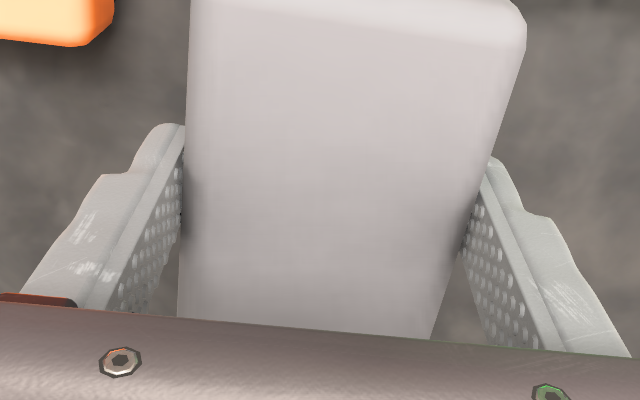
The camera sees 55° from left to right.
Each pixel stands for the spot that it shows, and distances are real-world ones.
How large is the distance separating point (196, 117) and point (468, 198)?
6.3cm

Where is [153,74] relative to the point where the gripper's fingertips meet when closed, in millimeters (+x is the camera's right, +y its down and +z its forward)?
(-67, -42, 76)

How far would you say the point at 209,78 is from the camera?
125 mm

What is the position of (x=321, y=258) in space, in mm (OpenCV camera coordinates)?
(0, 14, 147)

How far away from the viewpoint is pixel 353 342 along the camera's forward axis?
76 millimetres

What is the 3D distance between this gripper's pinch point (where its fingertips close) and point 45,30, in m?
0.107

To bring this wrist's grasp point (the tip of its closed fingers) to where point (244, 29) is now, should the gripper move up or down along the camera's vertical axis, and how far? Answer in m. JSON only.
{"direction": "up", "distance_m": 0.026}

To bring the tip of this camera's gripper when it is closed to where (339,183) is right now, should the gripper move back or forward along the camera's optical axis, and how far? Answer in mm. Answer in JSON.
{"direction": "back", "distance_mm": 27}

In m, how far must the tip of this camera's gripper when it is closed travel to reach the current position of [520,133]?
0.121

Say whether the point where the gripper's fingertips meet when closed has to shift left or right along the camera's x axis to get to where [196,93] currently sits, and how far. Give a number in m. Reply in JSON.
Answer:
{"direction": "left", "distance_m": 0.028}

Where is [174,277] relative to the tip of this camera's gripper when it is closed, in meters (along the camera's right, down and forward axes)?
(-0.071, 0.045, 0.128)

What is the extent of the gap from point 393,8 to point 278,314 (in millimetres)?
81

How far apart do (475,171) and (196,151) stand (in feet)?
0.203

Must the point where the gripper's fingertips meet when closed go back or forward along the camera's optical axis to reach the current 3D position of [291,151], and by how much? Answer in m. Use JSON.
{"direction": "back", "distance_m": 0.031}

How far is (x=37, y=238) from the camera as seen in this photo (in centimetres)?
28.1

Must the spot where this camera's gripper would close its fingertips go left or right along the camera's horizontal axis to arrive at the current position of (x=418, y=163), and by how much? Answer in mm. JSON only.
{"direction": "right", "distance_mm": 20}

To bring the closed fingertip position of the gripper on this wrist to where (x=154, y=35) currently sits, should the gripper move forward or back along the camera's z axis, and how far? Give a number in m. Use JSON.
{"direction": "forward", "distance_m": 0.068}

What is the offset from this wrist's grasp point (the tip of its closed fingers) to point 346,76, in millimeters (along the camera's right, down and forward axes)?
(4, -18, -40)

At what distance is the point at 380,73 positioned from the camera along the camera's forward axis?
123mm

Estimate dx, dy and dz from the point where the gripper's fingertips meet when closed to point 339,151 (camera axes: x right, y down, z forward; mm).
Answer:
(3, -3, -31)
